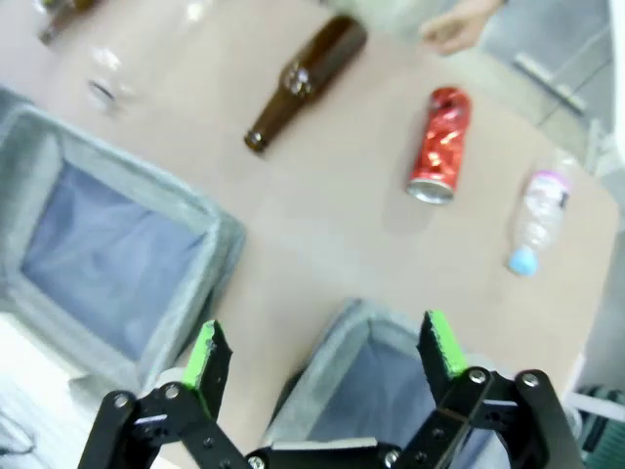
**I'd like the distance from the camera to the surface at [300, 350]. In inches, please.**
Maybe 14.0in.

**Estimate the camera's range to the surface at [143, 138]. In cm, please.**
37.2cm.

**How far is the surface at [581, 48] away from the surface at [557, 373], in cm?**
201.4cm

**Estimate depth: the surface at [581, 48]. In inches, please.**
Its depth is about 54.1in.

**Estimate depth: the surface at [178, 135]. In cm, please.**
The surface at [178, 135] sits about 37.4cm away.

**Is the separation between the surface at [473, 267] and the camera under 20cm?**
no

